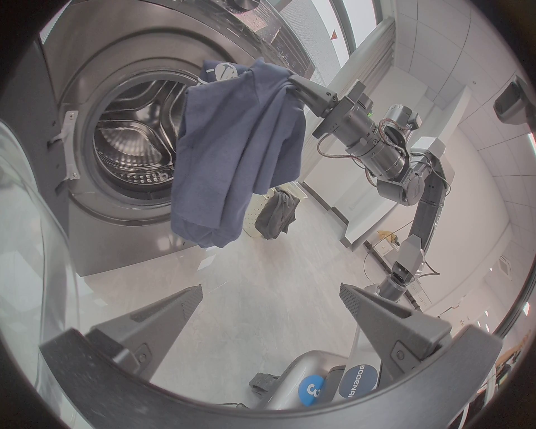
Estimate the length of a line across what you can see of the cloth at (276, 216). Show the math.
Actual size ≈ 26.8 cm
Opposite edges: (264, 237), (291, 194)
Size in the image = sqrt((291 - 264)^2 + (237 - 194)^2) = 51 px
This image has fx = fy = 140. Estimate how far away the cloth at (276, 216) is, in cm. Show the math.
Distance from the camera = focal length * actual size / size in the image = 140 * 26.8 / 51 = 73.6 cm
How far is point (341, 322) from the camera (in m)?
0.758
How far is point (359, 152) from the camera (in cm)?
17.5
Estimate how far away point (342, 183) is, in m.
2.218
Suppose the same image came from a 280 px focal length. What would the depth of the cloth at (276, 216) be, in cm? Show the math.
Distance from the camera = focal length * actual size / size in the image = 280 * 26.8 / 51 = 147.1 cm
